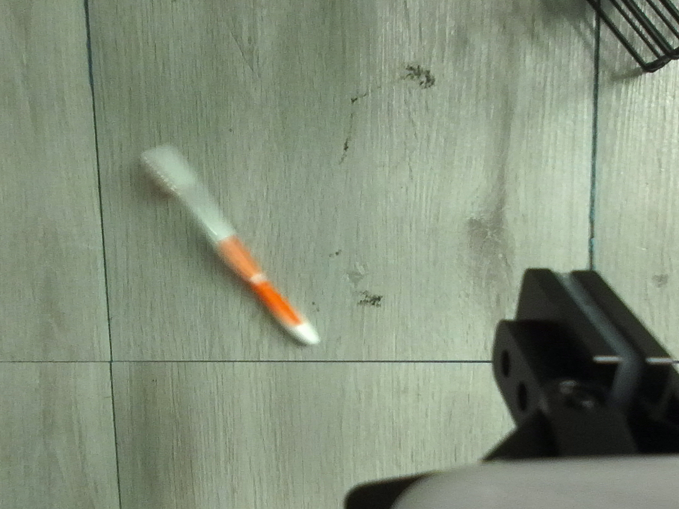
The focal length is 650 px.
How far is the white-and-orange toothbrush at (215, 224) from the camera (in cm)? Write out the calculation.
Real size ≈ 16.4 cm
Endpoints: (152, 148), (315, 344)
Size in the image = √((315 − 152)² + (344 − 148)²) = 255 px
Depth = focal length × real size / size in the image = 650 × 16.4 / 255 = 41.8 cm
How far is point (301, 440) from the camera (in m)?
0.43
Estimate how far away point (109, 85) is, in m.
0.41
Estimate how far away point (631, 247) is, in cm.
38.7
